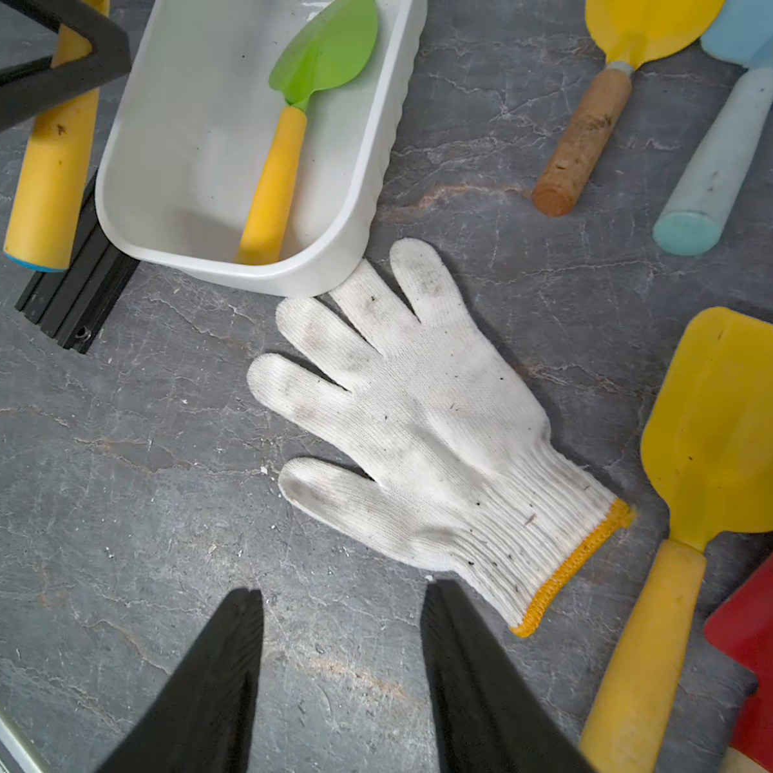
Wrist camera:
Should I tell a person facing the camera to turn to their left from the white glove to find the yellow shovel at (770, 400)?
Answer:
Yes
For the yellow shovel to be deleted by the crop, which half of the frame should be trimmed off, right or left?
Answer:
Right
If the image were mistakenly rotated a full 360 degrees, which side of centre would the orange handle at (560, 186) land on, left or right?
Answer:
Right
